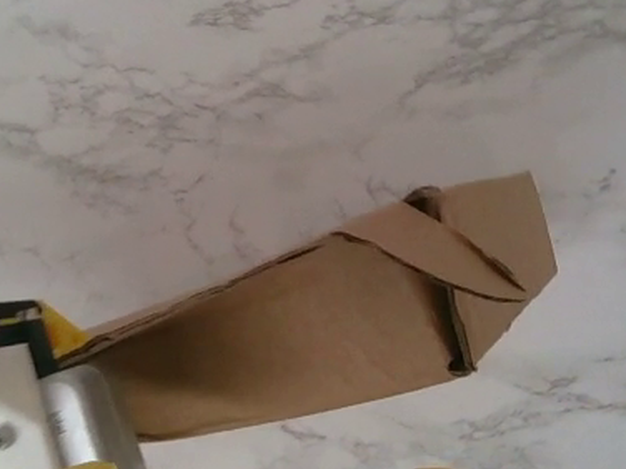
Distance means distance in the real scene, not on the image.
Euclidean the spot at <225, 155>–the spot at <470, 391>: 23.9 centimeters
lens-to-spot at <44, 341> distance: 16.5 centimeters
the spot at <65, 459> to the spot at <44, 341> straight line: 3.1 centimeters
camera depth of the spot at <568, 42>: 42.5 centimeters
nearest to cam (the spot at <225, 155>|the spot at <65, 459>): the spot at <65, 459>
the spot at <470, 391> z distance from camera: 38.7 centimeters
